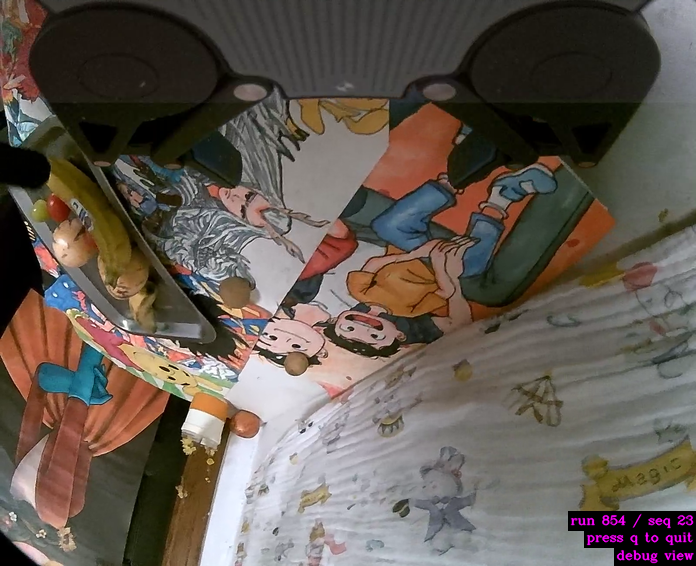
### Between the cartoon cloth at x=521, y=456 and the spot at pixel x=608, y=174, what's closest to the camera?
The cartoon cloth at x=521, y=456

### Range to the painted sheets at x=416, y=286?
24 cm

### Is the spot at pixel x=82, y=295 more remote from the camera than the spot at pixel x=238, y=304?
Yes

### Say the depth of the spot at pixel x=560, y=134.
7 cm

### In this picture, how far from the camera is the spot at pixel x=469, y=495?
14 cm

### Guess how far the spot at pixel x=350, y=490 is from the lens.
24 cm

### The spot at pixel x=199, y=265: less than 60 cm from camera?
Yes

